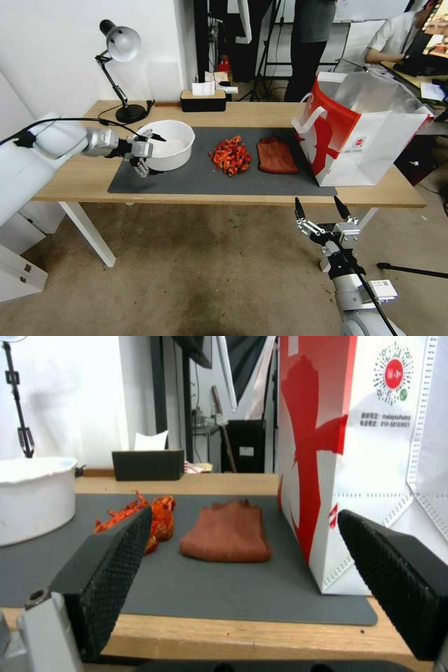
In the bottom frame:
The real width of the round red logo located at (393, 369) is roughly 18 mm.
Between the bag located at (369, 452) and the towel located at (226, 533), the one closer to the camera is the bag.
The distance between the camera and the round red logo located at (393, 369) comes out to 226 mm.
